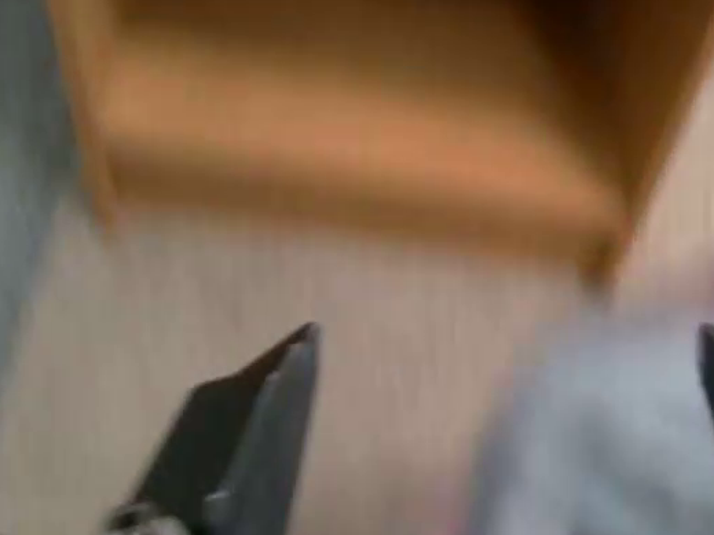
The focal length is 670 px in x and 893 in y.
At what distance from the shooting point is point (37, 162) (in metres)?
0.56

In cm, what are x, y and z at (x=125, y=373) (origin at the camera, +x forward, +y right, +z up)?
(46.5, -15.0, -5.3)

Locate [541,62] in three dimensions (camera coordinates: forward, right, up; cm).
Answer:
(56.4, 15.5, 12.9)

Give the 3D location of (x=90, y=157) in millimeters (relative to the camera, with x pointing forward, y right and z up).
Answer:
(483, -175, 53)

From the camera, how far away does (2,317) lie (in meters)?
0.48

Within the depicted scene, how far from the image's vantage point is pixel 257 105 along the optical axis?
502 millimetres

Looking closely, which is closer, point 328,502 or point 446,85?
point 328,502

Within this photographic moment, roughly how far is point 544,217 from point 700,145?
0.29m

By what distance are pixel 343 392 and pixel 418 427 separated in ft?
0.18

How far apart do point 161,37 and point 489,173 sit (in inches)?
9.79

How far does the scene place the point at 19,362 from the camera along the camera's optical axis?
465mm

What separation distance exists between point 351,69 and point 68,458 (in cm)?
28.3

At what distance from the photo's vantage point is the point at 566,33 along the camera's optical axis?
0.59 meters

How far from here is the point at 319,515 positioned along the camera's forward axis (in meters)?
0.41

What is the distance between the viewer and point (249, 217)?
1.722 ft

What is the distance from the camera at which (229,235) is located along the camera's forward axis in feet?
1.73

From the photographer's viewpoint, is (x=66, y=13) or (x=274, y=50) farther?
(x=274, y=50)

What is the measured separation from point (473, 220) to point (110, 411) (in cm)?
26.6

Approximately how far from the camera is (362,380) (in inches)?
18.52

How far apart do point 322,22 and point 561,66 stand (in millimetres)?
198
